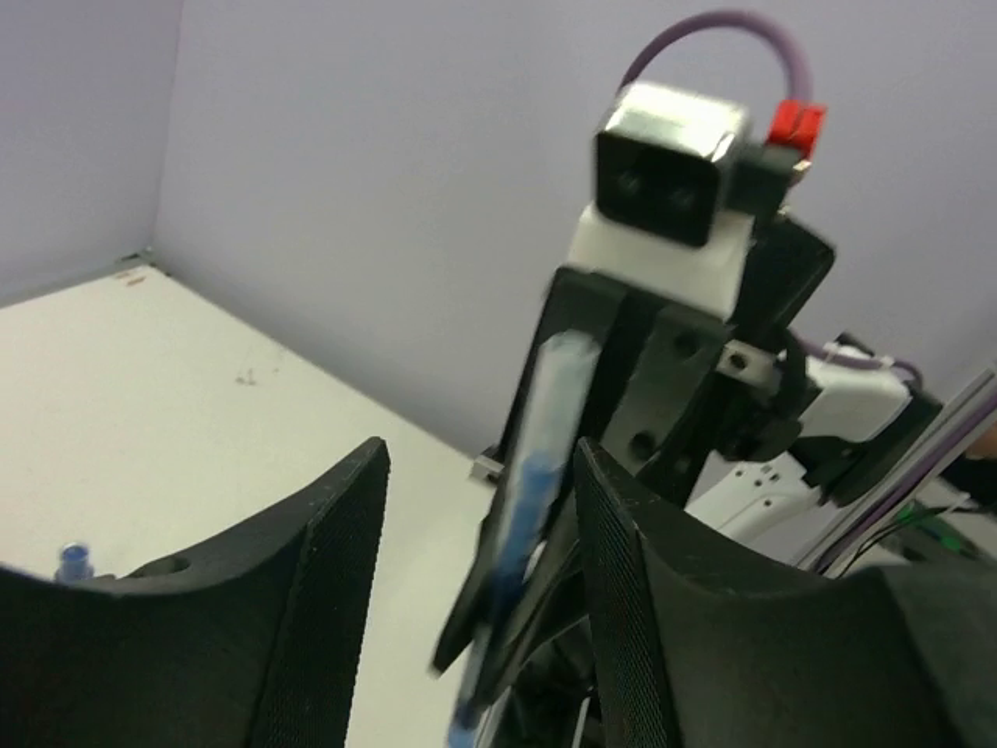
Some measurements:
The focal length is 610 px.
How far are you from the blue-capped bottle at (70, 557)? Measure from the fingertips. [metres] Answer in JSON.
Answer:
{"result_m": 0.378}
